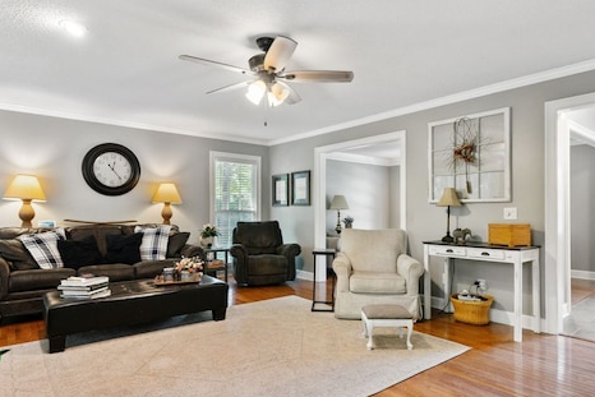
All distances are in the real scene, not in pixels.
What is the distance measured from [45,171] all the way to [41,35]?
9.05ft

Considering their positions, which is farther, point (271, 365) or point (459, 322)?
point (459, 322)

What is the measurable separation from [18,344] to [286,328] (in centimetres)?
239

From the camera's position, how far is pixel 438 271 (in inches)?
176

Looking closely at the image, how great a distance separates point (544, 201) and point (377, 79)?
2048 mm

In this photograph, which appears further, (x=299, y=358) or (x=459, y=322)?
(x=459, y=322)

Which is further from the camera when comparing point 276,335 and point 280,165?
point 280,165

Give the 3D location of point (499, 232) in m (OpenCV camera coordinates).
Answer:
(2.05, 0.35, 3.73)

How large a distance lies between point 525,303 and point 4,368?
4578mm

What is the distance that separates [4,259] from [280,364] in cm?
332

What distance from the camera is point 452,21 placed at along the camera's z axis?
2685 mm

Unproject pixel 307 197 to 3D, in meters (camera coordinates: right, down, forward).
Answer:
(0.18, -0.02, 6.46)

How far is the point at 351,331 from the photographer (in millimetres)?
3655

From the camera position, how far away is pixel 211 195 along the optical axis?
659 cm

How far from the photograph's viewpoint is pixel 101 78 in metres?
3.98

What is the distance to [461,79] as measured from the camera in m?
3.85

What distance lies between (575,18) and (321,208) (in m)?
4.27

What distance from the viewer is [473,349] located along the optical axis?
3193 millimetres

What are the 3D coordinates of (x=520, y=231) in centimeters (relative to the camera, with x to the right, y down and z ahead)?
(218, 33, 360)

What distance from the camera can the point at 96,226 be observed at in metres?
5.21

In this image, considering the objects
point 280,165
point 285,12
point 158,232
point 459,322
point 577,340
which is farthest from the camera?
point 280,165

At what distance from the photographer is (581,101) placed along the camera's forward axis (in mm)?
3379

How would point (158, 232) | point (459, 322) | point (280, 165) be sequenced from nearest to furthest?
point (459, 322), point (158, 232), point (280, 165)
